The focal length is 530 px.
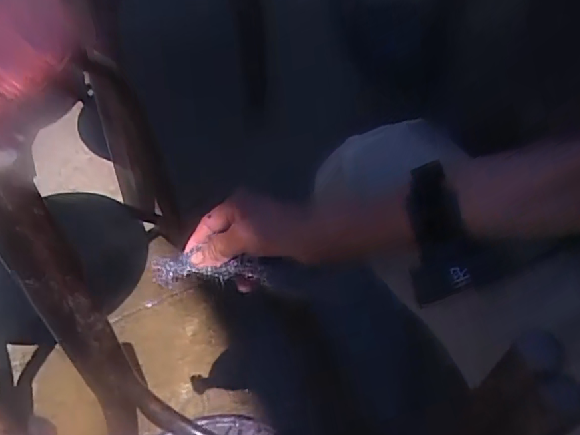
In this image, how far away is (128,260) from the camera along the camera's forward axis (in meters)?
0.997

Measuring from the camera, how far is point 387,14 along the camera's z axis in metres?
0.982

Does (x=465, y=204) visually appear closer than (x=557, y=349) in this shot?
No

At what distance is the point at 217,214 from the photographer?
1.448 feet

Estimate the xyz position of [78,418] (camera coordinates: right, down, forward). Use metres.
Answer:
(-0.299, 0.283, 0.748)

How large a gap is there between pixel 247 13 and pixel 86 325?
0.344m

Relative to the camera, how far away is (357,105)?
0.989m

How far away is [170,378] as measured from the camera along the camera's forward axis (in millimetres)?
793

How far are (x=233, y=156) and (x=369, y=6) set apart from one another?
341mm

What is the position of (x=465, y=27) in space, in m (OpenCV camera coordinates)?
(0.340, -0.368, 1.029)

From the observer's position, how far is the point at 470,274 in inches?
15.78

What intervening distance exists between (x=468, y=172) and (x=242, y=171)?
2.187 feet

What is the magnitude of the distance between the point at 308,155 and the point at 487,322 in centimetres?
66.3

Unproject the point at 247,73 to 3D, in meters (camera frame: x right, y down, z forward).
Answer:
(-0.052, -0.176, 0.647)

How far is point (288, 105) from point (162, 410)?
18.27 inches

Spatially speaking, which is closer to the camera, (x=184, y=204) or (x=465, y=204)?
(x=465, y=204)

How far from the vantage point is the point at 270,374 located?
783mm

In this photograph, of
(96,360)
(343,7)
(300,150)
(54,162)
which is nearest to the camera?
(96,360)

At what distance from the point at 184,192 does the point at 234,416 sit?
0.490 meters

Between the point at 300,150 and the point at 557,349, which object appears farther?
the point at 300,150

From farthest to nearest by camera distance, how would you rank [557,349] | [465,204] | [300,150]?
[300,150]
[465,204]
[557,349]

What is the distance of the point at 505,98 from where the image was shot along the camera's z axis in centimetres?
69.3

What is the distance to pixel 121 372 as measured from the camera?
2.000 ft
